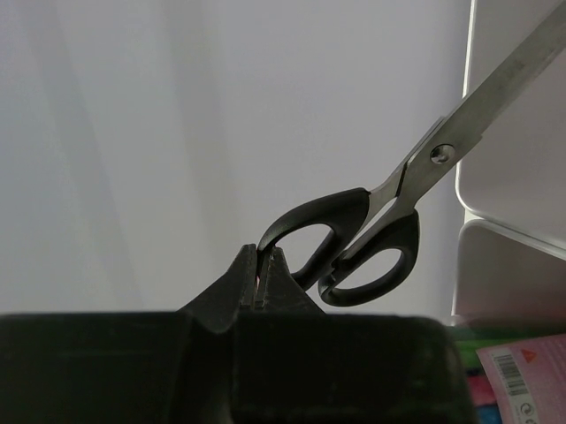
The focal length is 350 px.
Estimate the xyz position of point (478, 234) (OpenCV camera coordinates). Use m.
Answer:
(0.077, 0.007, 0.131)

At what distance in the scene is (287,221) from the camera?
0.13 metres

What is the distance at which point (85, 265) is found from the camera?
565 millimetres

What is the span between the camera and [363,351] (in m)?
0.03

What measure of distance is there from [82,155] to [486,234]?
0.52 metres

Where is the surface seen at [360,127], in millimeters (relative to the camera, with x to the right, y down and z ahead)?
(112, -117, 461)

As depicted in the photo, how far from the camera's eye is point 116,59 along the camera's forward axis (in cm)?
44.9

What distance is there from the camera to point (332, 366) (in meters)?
0.03

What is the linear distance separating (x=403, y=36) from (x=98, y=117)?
41.4 centimetres

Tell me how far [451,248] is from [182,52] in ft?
1.53

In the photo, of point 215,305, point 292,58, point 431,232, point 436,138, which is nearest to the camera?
point 215,305

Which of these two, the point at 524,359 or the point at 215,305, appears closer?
the point at 215,305

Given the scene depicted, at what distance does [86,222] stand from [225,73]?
31.4 cm

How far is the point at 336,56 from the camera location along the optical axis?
0.43 metres

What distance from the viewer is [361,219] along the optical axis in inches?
5.06

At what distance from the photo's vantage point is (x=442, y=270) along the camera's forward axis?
530 mm

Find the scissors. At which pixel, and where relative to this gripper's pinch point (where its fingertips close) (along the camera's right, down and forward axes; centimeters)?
[411,172], offset (5.0, -3.1, -3.4)

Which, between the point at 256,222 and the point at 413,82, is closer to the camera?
the point at 413,82
